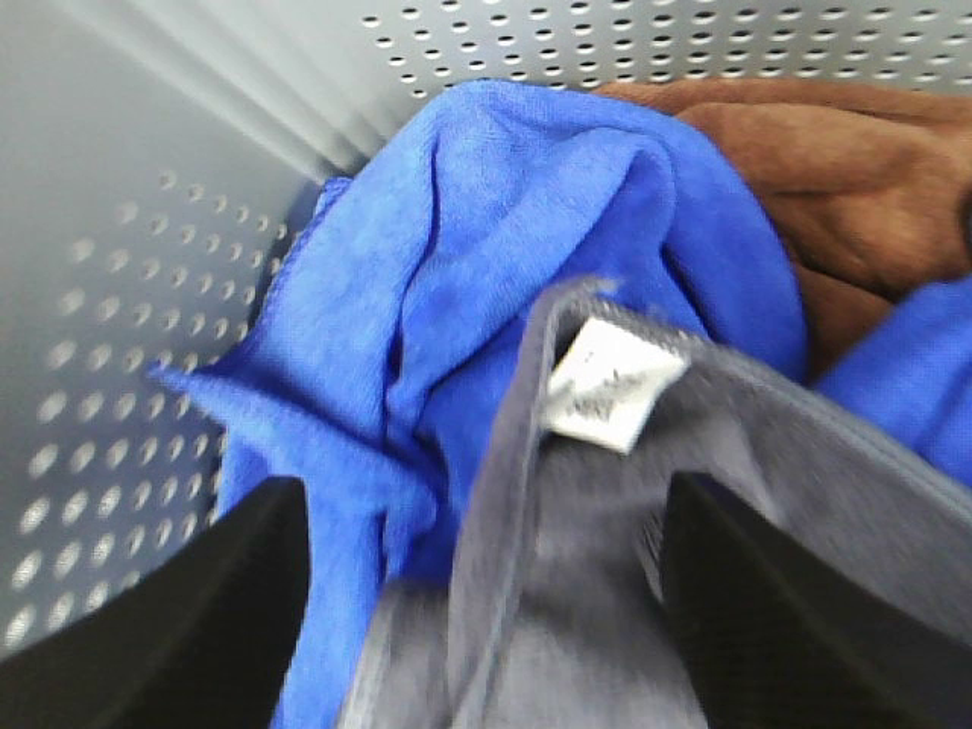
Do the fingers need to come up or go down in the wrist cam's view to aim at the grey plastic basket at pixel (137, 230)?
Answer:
up
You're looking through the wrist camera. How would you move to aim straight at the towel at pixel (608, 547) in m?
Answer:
right: 0.028 metres, down: 0.030 metres
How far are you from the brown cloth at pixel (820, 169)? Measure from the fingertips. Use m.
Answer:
roughly 0.149 metres
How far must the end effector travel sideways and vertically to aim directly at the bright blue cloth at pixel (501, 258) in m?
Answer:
right: 0.006 metres, up: 0.021 metres
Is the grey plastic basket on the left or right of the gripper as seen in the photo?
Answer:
left
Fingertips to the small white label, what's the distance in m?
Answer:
roughly 0.059 metres
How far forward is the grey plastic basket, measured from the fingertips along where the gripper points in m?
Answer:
roughly 0.060 metres
